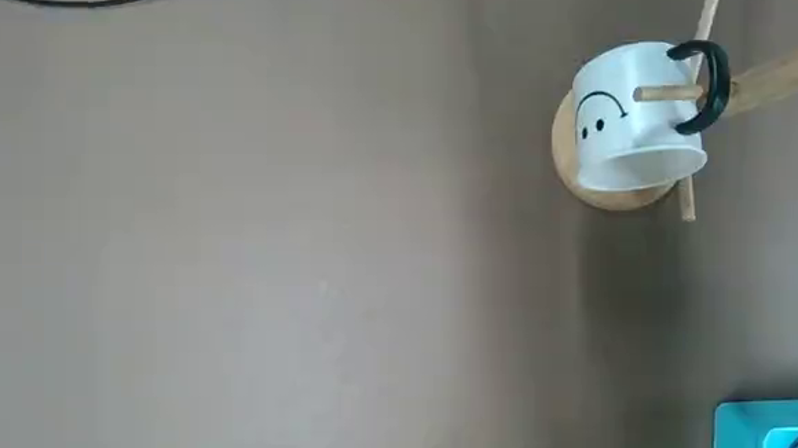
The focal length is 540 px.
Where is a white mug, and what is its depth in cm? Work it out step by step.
Location: (633, 143)
Opposite edges: (576, 119), (723, 110)
Apparent span = √((723 − 576)² + (119 − 110)²) = 147 px
True span ≈ 10.0 cm
Depth = focal length × true span / apparent span = 540 × 10.0 / 147 = 36.7 cm
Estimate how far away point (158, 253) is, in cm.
60.4
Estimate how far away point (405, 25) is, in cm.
57.0
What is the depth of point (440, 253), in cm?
60.2
